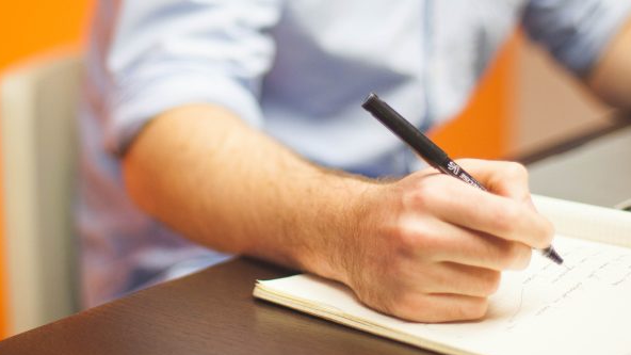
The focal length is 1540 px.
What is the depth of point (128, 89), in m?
1.02
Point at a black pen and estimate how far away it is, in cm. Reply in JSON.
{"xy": [430, 152], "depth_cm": 78.4}
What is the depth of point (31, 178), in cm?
112.0
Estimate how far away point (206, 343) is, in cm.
76.8
